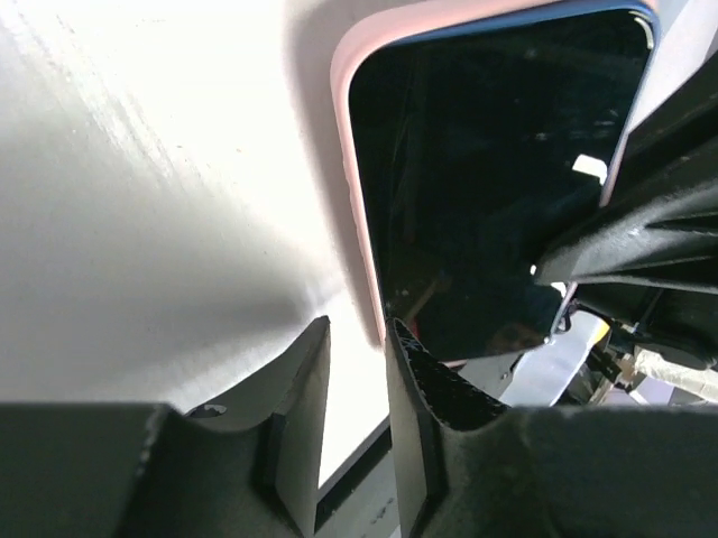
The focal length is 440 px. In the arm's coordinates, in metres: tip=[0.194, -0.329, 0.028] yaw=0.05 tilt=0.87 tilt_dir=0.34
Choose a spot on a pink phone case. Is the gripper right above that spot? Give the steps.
Pink phone case: pixel (405, 21)
Going straight down, the gripper lands at: (332, 311)
Gap right in the picture ≈ 0.003 m
Gap up in the picture ≈ 0.091 m
Picture right, in the arm's axes = (cos(yaw), sin(yaw)) = (cos(0.05), sin(0.05)) = (0.999, 0.050)
Picture up, in the arm's axes = (-sin(yaw), cos(yaw)) = (-0.050, 0.999)
Move = gap right × picture right + gap up × picture up = 0.003 × (0.999, 0.050) + 0.091 × (-0.050, 0.999) = (-0.002, 0.091) m
New position = tip + move = (0.194, -0.329) + (-0.002, 0.091) = (0.192, -0.238) m
Distance to move = √((-0.002)² + 0.091²) = 0.091 m
Lined up (within 0.02 m)? 0.091 ≥ 0.02, so no
